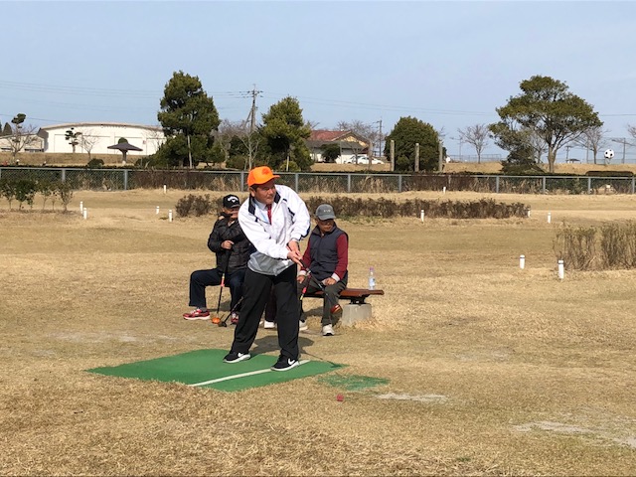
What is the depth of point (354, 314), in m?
10.516
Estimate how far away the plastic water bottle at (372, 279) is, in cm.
1152.7
